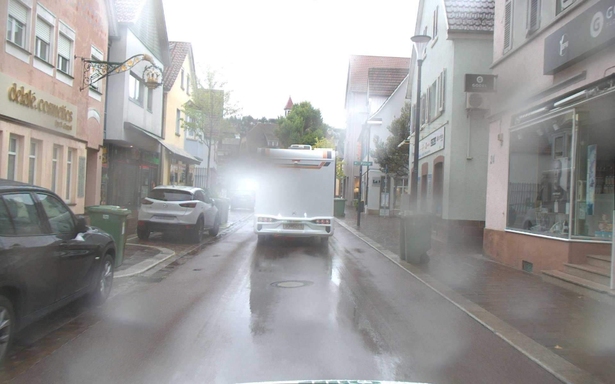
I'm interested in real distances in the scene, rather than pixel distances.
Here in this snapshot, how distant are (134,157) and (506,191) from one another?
17844mm

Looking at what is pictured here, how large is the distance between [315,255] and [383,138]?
939 inches

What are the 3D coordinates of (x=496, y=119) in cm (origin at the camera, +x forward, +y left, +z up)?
(1273, -452, 162)

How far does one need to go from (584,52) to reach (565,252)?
3199mm

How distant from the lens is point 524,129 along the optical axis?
11.3m

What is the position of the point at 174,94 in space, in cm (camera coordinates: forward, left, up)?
(3038, 812, 528)

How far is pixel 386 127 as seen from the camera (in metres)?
36.8

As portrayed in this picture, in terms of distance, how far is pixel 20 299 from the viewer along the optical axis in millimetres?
4480

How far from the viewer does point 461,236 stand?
53.8 ft

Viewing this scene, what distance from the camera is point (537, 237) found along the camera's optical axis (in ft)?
33.1

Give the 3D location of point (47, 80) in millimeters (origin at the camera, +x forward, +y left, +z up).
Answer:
(15709, 8040, 3151)

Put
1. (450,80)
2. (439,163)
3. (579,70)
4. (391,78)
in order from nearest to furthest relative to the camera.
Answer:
1. (579,70)
2. (450,80)
3. (439,163)
4. (391,78)

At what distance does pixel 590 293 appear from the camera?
7521mm

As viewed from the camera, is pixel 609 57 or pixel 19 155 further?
pixel 19 155

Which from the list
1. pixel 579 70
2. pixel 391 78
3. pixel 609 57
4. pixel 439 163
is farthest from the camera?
pixel 391 78

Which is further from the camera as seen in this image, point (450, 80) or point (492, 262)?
point (450, 80)

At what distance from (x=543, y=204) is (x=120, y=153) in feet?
64.1

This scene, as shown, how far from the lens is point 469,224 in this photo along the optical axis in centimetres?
1636

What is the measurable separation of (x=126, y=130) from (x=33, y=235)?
17982 millimetres

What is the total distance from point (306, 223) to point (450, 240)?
510cm

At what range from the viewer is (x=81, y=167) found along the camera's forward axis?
18.5m

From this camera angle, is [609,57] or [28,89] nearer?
[609,57]

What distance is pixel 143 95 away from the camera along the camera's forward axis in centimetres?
2446
